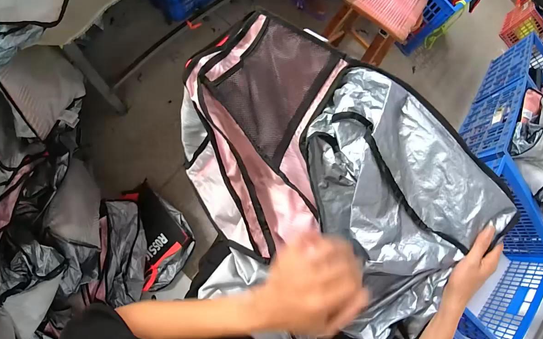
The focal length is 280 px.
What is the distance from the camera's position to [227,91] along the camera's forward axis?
39.2 centimetres

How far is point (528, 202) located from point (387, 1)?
103.4 centimetres

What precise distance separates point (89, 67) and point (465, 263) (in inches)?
43.26

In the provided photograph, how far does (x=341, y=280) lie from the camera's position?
280mm

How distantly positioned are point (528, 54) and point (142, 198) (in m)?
2.075

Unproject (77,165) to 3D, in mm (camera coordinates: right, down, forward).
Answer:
(-719, -5, 858)

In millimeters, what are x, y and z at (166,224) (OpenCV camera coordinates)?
(-406, 217, 1021)

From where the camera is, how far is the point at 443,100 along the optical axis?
1.328 meters

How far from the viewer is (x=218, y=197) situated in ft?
1.784

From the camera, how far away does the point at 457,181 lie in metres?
0.342

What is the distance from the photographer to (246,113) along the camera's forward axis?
39.8cm

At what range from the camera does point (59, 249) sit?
27.08 inches

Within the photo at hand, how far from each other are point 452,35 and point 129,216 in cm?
223.9

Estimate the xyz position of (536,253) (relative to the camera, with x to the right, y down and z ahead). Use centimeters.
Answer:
(138.3, 48.7, 92.9)

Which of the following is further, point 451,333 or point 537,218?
point 537,218

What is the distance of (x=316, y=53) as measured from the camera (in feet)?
1.403

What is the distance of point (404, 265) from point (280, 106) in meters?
0.311

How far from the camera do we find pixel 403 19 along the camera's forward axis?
28.49 inches

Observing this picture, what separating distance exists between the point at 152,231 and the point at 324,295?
37.07 inches
